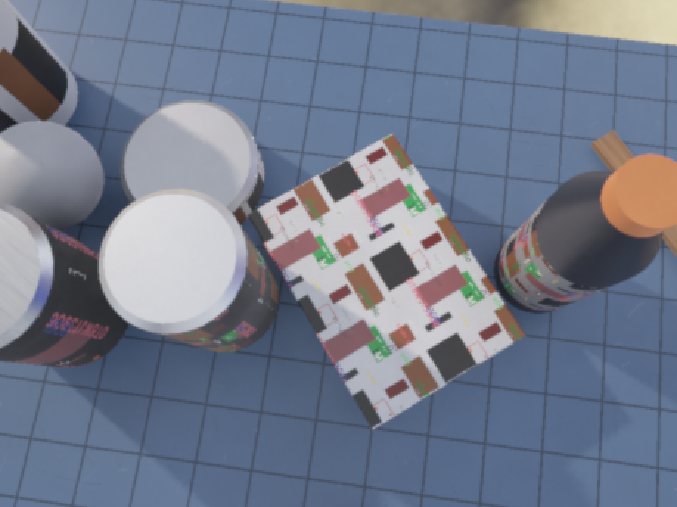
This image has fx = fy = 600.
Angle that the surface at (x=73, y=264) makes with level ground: 90°
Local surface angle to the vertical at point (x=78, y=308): 0°
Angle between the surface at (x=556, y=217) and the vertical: 24°
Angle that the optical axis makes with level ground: 77°
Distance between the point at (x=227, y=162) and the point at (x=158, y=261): 11.9 cm
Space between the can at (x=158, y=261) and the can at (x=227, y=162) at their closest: 0.7 cm
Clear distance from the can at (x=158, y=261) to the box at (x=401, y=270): 0.5 cm
